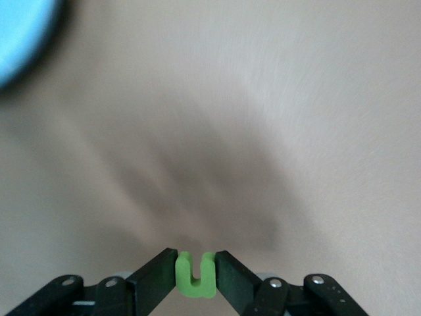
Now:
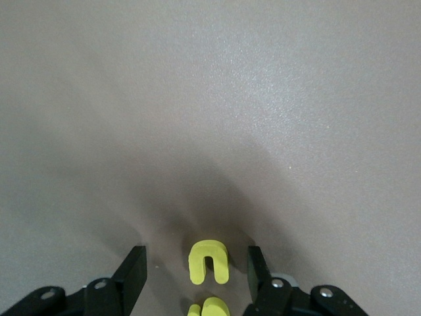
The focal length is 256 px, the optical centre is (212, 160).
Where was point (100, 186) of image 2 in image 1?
out of view
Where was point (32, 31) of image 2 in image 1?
[88, 209]
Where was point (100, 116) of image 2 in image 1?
hidden
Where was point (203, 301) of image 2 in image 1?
out of view
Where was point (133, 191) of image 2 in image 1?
out of view
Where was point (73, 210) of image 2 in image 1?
out of view
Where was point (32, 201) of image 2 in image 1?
out of view
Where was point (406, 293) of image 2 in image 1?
out of view
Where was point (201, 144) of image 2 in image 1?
[212, 302]
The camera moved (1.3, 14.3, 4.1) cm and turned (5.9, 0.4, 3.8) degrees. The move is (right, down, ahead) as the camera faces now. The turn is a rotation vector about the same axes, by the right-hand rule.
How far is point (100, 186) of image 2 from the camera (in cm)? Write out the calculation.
Same point in image 1: out of view, so can't triangulate
Estimated depth: about 15.7 cm
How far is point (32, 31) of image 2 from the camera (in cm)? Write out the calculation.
Same point in image 1: (88, 209)
Lens distortion: small
Without the rotation = (88, 209) rotated by (-5.9, -0.4, -3.8) degrees = (87, 246)
Shift in y = 246 - 31 = 215 px
Pixels from centre = 246 - 160 = 86 px
Depth = (focal length * move down - pixels from centre * move ahead) / shift = (256 * 14.3 - 86 * 4.1) / 215 = (3660.8 - 352.6) / 215 = 3308.2 / 215 = 15.4 cm
